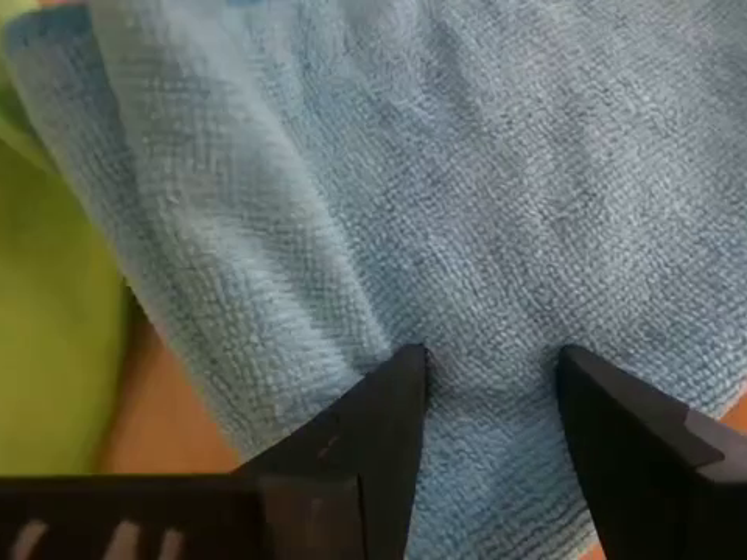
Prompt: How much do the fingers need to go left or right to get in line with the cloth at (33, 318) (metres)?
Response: left by 0.098 m

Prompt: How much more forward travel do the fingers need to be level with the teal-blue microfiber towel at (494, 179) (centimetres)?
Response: 2.0 cm

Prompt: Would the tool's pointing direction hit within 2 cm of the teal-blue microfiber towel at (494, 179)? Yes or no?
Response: no

